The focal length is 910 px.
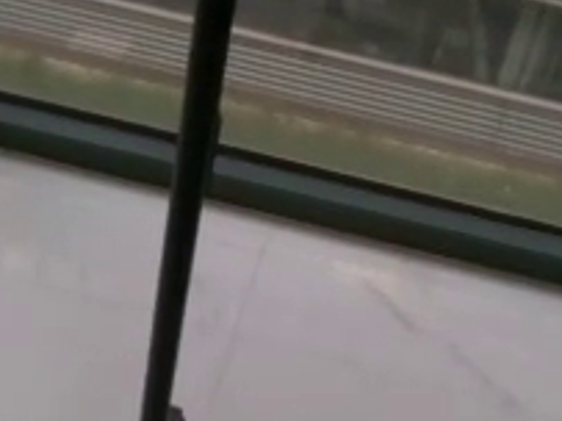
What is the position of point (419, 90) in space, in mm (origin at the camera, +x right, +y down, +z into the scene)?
(223, -193, 1512)

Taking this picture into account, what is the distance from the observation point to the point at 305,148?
1591 mm

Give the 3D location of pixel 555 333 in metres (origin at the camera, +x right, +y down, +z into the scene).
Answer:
(0.434, 0.197, 1.435)

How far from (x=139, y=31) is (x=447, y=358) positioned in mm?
735

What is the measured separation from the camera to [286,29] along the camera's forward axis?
1.496 meters

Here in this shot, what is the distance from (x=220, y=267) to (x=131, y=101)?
370 mm

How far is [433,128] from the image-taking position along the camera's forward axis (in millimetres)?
1540

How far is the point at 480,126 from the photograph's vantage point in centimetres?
152.5

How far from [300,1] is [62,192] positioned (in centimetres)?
49.5

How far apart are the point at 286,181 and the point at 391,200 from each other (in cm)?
18.3

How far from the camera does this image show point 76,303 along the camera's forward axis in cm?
128.8

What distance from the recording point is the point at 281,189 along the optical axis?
5.058 feet

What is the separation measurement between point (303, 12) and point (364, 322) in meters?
0.504

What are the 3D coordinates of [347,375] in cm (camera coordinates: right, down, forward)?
(9.3, 23.4, 126.4)

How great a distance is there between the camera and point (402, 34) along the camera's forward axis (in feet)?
4.834

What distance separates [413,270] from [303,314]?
245 millimetres

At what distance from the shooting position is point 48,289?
129.8 cm

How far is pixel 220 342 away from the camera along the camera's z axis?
4.171ft
